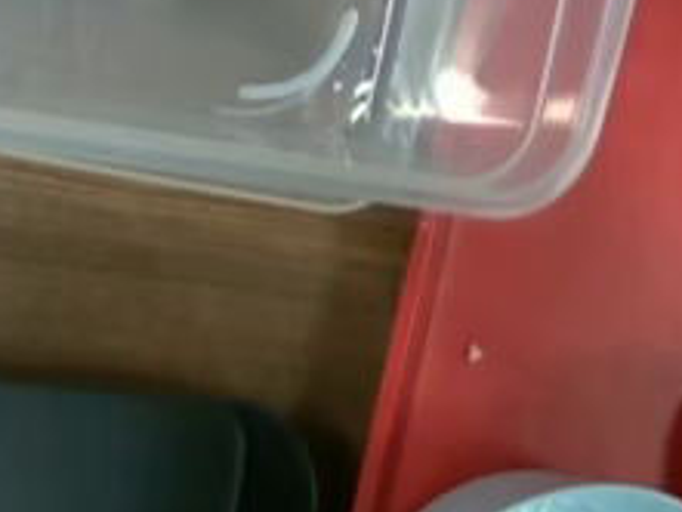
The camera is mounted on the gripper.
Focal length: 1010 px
Question: How far does the camera sit from the spot at (1, 411)? Answer in millimetres. Roughly is fine. Answer in JSON.
Answer: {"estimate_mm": 256}

Question: how far away is the spot at (279, 94) from the camera in this shot
Answer in millimetres. Roughly is fine. Answer in JSON.
Answer: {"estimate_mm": 265}

Question: Could you figure out which of the spot at (606, 183) and the spot at (38, 208) is farther away? Answer in JSON.
Answer: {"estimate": "spot at (606, 183)"}

Question: What depth would a depth sensor at the camera report for the spot at (223, 393)? Answer in millimetres. Roughly is fine. Answer in JSON.
Answer: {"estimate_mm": 275}

Question: Camera distance of the spot at (362, 235)? Answer in millimetres. Roughly is fine. Answer in JSON.
Answer: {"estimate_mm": 281}

Question: From where this photo was taken, how far away is the spot at (303, 29)? Answer in millimetres. Roughly is fine. Answer in JSON.
Answer: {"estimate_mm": 265}

Question: How far is the spot at (362, 235) from the spot at (38, 208)? Answer in millimetres. Roughly is fine. Answer in JSON.
Answer: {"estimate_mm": 88}

